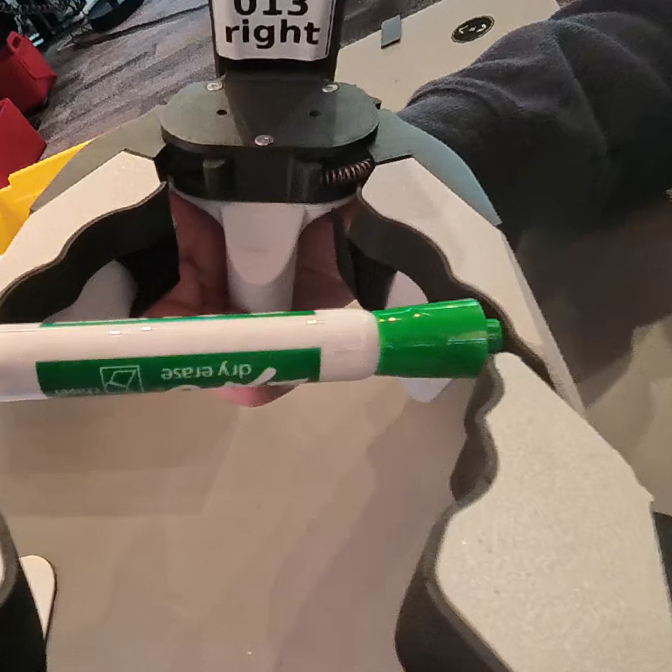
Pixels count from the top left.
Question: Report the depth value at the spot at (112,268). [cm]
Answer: 17.5

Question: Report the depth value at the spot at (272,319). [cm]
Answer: 13.1

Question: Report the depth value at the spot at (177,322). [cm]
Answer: 12.8

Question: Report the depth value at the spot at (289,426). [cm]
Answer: 38.0

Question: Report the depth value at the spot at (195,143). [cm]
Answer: 18.3

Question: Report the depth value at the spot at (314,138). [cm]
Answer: 18.8

